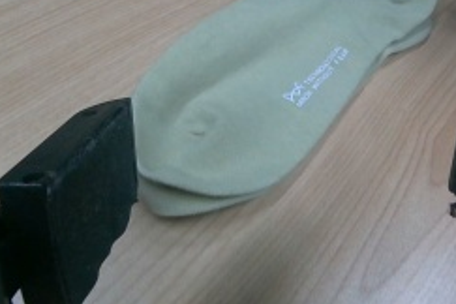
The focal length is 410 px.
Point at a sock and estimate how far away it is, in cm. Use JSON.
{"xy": [246, 89], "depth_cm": 19.1}
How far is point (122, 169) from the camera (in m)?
0.089
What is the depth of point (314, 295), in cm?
14.5
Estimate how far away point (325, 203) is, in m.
0.165
